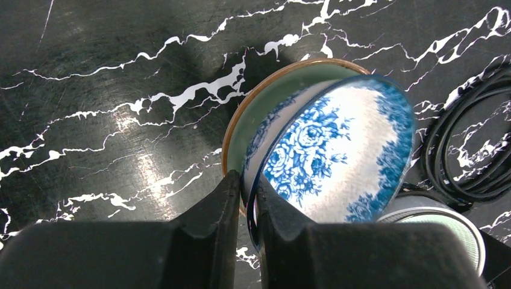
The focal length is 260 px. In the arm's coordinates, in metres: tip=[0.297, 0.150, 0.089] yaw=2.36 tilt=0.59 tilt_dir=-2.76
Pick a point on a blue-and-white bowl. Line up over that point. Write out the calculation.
Blue-and-white bowl: at (329, 150)
Where the gripper would land: (224, 140)
Gap right in the image ≈ 0.062 m
Gap up in the image ≈ 0.006 m, after correcting for the viewing angle (in raw pixels, the point is below the landing spot)
Image right, in the arm's axes = (cos(yaw), sin(yaw)) = (cos(2.36), sin(2.36)) = (-0.710, 0.704)
Image up, in the arm's axes = (-sin(yaw), cos(yaw)) = (-0.704, -0.710)
Move = gap right × image right + gap up × image up = 0.062 × (-0.710, 0.704) + 0.006 × (-0.704, -0.710) = (-0.048, 0.039) m
Target = tip + move = (0.297, 0.150) + (-0.048, 0.039) = (0.249, 0.189) m
Distance to move = √((-0.048)² + 0.039²) = 0.062 m
Lined up to begin with (within 0.02 m)? 0.062 ≥ 0.02, so no
